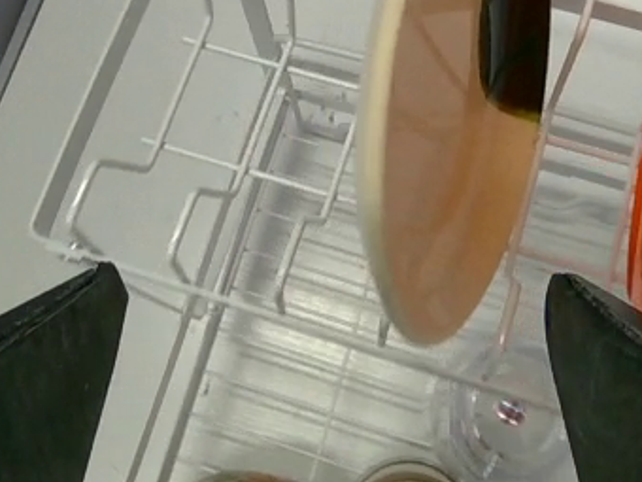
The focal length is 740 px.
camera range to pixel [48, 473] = 4.7 inches
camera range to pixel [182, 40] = 22.1 inches
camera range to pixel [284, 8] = 22.1 inches
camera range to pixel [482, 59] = 9.8 inches
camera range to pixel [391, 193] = 6.9 inches
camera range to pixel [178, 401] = 19.8 inches
